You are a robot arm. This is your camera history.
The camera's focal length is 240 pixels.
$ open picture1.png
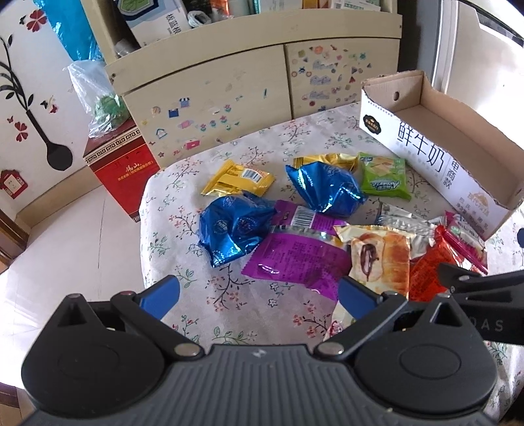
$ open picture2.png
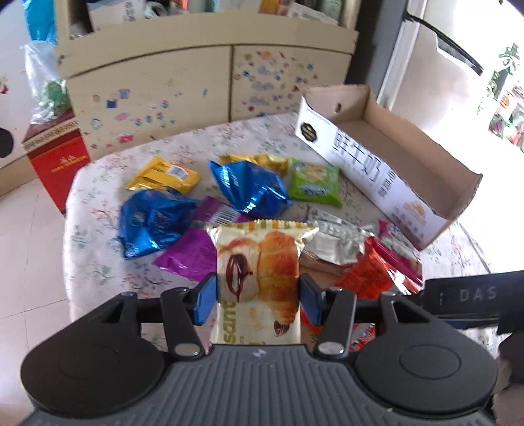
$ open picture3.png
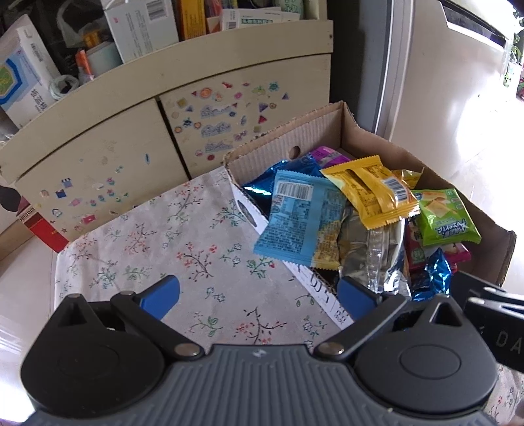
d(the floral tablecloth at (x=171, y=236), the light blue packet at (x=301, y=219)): 0.191 m
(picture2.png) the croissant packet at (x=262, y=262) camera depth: 0.125 m
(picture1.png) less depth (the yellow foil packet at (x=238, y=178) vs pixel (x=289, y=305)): pixel (x=289, y=305)
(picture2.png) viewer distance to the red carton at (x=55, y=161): 0.448 m
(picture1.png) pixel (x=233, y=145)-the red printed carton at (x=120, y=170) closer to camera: pixel (x=233, y=145)
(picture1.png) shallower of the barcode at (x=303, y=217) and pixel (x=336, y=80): the barcode at (x=303, y=217)
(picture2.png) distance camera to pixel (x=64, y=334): 0.053 m
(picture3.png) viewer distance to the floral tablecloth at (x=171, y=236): 0.318 m
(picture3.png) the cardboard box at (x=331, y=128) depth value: 0.327 m
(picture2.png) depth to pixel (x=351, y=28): 0.371 m
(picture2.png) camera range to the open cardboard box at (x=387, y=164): 0.264 m
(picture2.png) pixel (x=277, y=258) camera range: 0.125 m
